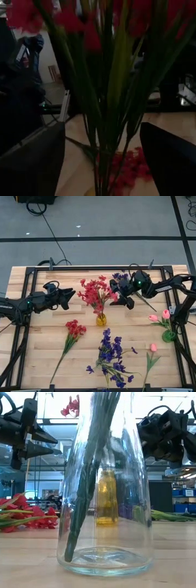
Where is the red stems at (102, 109) left-right relative to the gripper fingers, and how far, in mm? Answer in JSON. Count right as positive.
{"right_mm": -1}
From the tips of the fingers, how far forward along the approach axis is the red stems at (102, 109), in mm? Answer in JSON.
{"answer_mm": 9}
